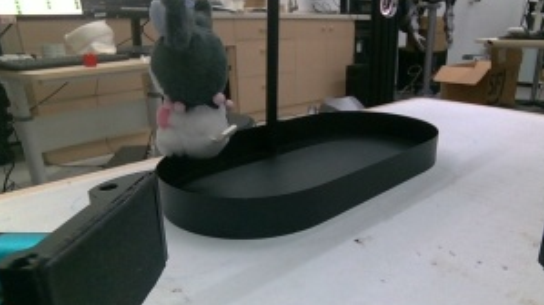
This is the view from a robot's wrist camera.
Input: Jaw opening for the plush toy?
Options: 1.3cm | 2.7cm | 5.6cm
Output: 5.6cm
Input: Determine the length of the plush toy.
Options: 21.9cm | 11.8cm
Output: 11.8cm
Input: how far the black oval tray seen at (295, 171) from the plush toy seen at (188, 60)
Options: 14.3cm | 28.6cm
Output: 14.3cm
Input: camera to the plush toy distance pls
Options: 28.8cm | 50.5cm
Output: 28.8cm
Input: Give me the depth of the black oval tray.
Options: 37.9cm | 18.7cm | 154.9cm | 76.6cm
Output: 37.9cm
